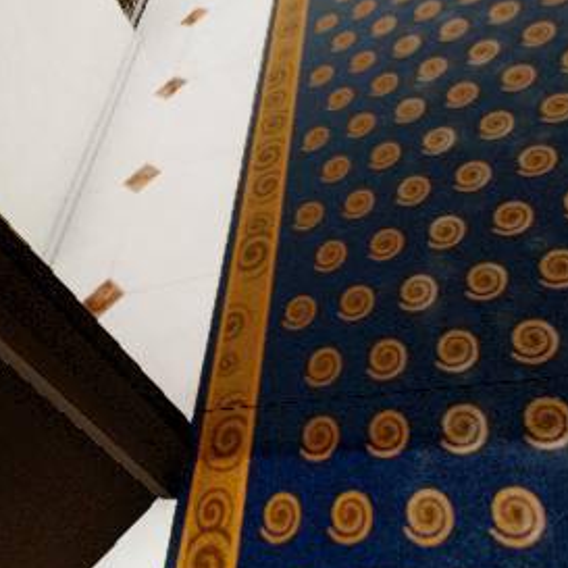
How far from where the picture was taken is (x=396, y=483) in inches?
67.4

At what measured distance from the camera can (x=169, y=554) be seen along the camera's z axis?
178cm

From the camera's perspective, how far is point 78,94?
344cm

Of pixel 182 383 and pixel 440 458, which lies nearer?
pixel 440 458

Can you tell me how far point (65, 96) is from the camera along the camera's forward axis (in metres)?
3.33

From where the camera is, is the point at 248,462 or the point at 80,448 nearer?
the point at 80,448

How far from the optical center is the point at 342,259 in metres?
2.27

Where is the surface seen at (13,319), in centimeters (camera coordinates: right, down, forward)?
(-60, 8, 139)

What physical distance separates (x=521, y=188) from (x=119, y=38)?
2754 millimetres

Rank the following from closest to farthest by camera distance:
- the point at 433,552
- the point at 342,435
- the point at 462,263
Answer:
the point at 433,552 < the point at 342,435 < the point at 462,263

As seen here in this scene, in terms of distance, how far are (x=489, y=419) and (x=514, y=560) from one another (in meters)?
0.34

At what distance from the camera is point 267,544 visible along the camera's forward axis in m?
1.71

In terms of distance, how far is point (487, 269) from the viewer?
2.04m

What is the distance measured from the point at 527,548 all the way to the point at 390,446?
1.23ft

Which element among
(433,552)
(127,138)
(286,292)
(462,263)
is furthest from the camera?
(127,138)

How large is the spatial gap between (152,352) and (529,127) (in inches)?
56.6

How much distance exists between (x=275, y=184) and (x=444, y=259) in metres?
0.81

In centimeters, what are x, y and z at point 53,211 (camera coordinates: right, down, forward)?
(-112, -35, 306)

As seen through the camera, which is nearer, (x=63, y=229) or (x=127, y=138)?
(x=63, y=229)

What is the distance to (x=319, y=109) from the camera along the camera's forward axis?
2.89 meters

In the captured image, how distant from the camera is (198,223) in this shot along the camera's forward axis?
2.72 metres

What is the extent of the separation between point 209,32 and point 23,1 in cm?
111

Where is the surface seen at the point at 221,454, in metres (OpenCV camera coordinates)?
(-0.19, 0.50, 1.94)
